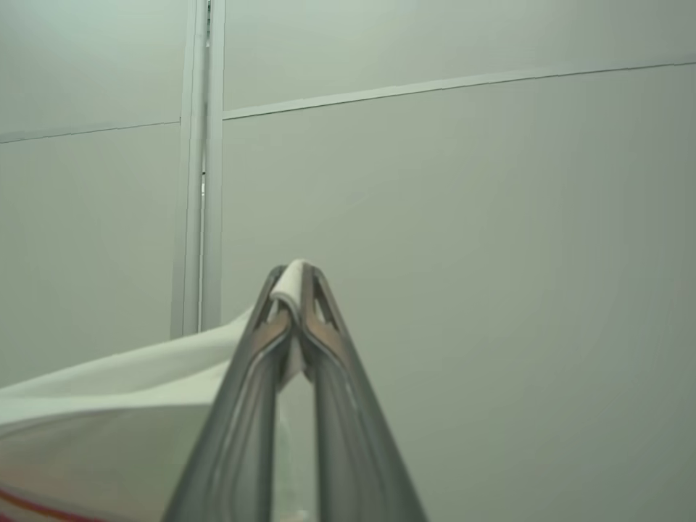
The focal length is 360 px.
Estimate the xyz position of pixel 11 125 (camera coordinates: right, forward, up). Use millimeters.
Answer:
(-649, 593, 263)

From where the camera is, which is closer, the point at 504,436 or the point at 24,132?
the point at 504,436

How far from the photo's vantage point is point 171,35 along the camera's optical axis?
62.0 cm

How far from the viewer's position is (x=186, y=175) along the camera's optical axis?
568mm

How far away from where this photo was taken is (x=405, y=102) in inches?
22.88

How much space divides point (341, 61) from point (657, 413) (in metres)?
0.675

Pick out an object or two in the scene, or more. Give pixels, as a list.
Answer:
- garment [79, 405]

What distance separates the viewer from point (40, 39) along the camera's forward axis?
629 millimetres

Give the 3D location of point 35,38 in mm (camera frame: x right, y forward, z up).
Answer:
(-638, 630, 460)

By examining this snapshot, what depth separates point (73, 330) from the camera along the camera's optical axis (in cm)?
51.9

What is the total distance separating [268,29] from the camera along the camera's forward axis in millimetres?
619

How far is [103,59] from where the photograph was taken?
616 mm

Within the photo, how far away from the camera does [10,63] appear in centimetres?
62.0

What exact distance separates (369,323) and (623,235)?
1.213 feet

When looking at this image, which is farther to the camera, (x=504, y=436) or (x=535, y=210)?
(x=535, y=210)

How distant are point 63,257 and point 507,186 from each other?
720 mm

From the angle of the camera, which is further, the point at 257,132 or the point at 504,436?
the point at 257,132

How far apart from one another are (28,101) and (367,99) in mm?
653
